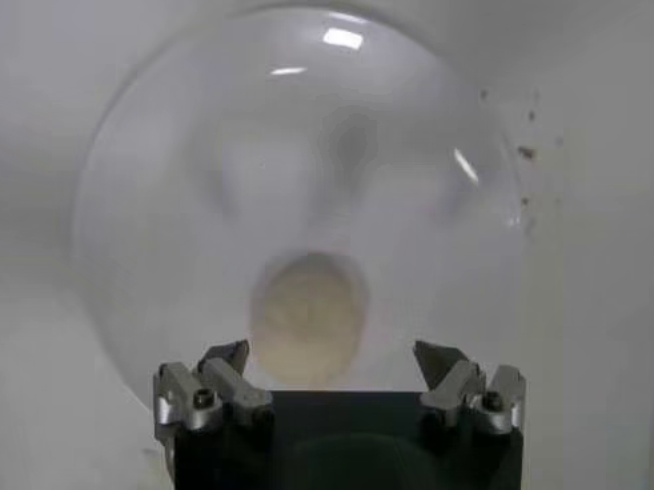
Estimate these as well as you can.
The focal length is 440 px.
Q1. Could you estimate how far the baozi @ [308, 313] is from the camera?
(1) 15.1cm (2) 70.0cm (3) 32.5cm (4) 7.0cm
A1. (3) 32.5cm

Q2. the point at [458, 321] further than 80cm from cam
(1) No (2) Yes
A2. (1) No

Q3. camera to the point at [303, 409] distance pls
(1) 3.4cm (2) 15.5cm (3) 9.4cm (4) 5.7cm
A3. (2) 15.5cm

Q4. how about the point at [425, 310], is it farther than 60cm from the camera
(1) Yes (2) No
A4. (2) No

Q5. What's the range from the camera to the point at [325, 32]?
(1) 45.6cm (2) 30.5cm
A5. (2) 30.5cm

